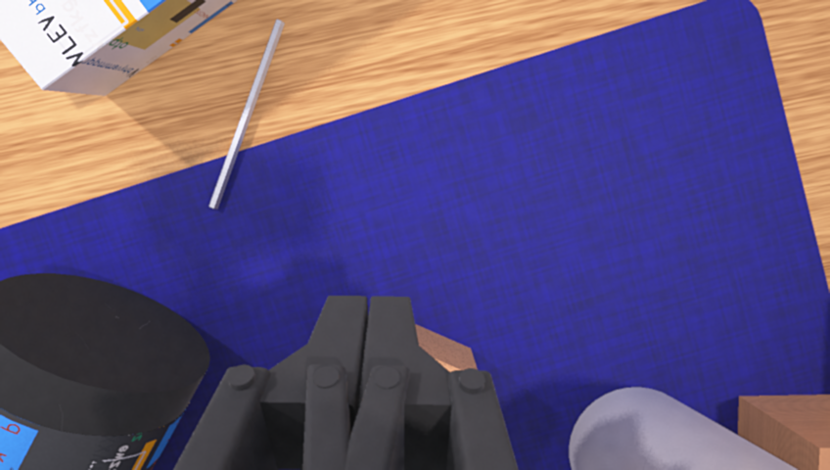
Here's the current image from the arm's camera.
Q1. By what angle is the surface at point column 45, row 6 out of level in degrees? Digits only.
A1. 9

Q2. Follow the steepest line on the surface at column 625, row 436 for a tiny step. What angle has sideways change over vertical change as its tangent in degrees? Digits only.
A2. 6

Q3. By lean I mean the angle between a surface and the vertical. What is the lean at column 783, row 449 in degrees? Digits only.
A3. 0

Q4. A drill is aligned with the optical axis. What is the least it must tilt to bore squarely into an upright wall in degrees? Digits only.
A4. 85

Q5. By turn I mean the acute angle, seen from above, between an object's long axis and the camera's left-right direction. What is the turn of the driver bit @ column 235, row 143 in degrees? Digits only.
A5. 68

